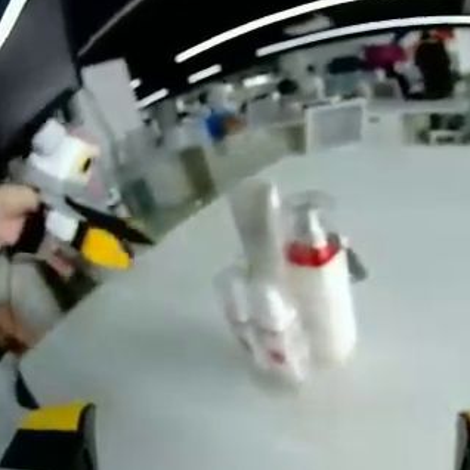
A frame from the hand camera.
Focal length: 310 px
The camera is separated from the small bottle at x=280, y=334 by 25 centimetres.
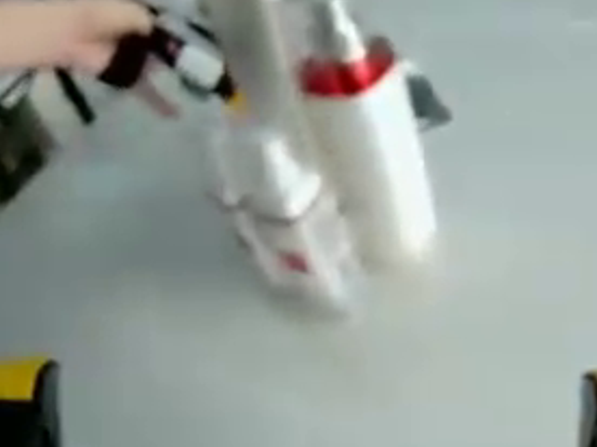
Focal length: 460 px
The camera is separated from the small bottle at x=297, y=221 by 20 centimetres.
